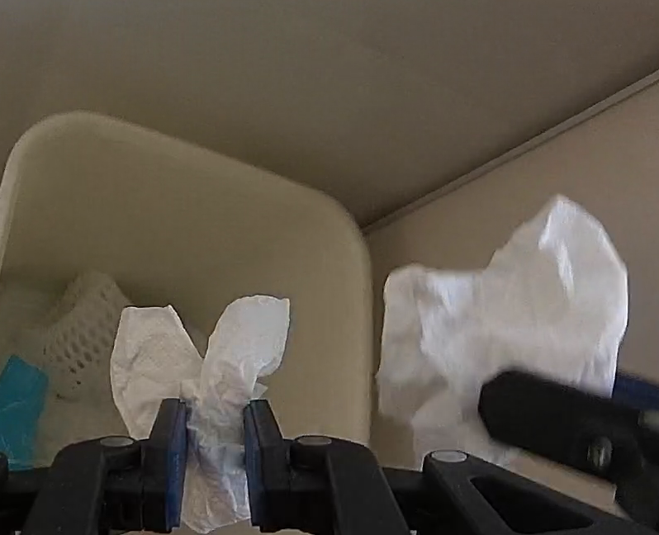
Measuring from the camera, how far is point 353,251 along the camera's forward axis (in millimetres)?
357

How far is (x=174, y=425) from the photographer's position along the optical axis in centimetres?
11.8

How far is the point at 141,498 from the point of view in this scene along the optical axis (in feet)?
0.291

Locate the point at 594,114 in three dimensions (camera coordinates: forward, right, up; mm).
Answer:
(300, 144, 80)

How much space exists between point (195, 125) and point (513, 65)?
171mm

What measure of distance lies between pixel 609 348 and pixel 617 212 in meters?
0.179

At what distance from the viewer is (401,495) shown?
95 mm

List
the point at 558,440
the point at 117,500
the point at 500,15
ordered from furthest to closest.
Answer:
the point at 500,15 → the point at 558,440 → the point at 117,500

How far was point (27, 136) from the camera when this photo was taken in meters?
0.245

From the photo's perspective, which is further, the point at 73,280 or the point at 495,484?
the point at 73,280

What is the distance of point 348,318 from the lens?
35.8cm

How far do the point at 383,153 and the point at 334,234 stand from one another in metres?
0.056

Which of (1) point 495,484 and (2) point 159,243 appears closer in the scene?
(1) point 495,484

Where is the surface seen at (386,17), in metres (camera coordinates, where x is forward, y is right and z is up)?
(0.249, 0.027, 0.107)

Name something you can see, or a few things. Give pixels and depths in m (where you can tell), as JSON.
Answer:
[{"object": "cream waste bin", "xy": [21, 240]}, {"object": "teal scrap", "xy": [9, 397], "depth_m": 0.342}, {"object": "crumpled white tissue", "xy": [211, 364]}]

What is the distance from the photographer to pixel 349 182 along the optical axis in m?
0.381

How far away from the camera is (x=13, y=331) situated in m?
0.387

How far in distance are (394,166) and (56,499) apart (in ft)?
1.026
